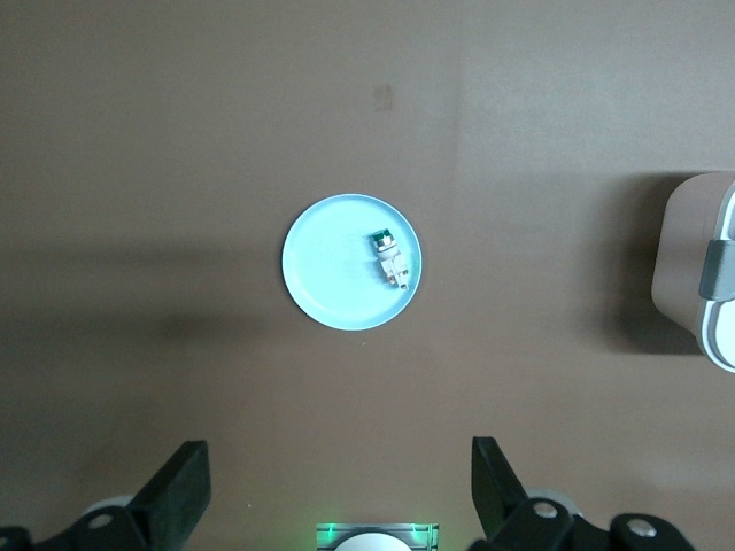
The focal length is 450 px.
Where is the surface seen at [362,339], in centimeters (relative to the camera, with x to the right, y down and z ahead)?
(-1.3, 8.4, 63.3)

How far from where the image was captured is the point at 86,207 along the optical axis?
58.4 cm

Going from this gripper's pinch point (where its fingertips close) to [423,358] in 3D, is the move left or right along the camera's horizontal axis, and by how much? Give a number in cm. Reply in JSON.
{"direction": "right", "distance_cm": 8.5}

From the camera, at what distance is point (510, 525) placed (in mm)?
101

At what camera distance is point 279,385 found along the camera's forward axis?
0.649 m

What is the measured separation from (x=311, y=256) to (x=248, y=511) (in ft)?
1.405

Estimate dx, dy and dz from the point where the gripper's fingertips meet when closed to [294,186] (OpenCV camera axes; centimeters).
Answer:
(-9.0, -18.4, 41.6)

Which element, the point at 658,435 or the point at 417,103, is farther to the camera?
the point at 658,435

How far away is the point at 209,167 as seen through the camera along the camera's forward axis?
573 millimetres

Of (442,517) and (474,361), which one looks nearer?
(474,361)

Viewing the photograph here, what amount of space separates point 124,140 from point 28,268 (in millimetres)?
226

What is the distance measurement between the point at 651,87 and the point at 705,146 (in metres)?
0.108

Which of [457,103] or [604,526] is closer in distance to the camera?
[457,103]

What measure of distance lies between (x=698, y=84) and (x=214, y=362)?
73.9 cm

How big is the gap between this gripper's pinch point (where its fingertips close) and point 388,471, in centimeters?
57.3

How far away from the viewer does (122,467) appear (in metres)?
0.681

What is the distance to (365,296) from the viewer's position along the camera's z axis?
613 mm

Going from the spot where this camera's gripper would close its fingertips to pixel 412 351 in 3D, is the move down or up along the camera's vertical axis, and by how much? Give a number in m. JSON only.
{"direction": "down", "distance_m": 0.040}

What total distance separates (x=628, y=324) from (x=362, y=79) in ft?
1.631

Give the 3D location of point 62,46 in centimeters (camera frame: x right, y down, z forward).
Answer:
(-37.6, -28.5, 53.8)

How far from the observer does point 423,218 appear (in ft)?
1.944

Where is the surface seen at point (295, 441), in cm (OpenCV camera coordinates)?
(-11.5, 24.4, 67.2)

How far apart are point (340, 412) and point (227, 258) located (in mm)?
276

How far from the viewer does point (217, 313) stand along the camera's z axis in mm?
622

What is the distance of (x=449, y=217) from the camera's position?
592 mm
